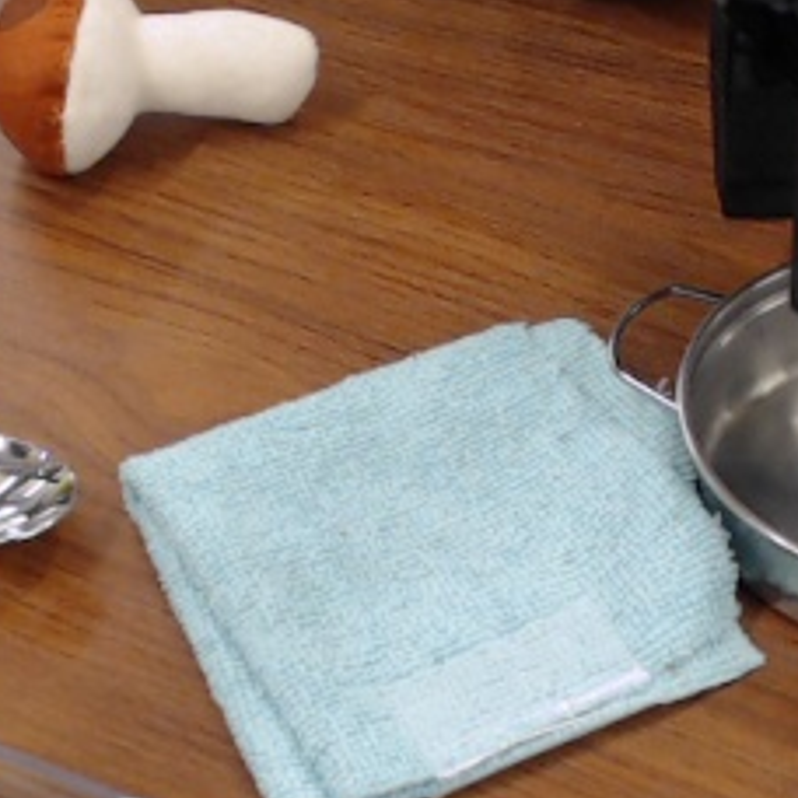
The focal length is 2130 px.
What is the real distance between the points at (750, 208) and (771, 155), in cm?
1.3
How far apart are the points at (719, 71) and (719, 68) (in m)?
0.001
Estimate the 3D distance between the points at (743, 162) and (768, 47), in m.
0.027
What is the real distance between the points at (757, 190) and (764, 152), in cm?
0.9
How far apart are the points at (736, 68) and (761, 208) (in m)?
0.035
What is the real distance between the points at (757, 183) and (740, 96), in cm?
2.2
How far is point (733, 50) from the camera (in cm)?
47.0
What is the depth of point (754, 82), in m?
0.474
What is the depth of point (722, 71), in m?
0.475
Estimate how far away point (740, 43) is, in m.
0.469
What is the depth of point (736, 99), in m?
0.475
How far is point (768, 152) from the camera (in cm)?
48.3
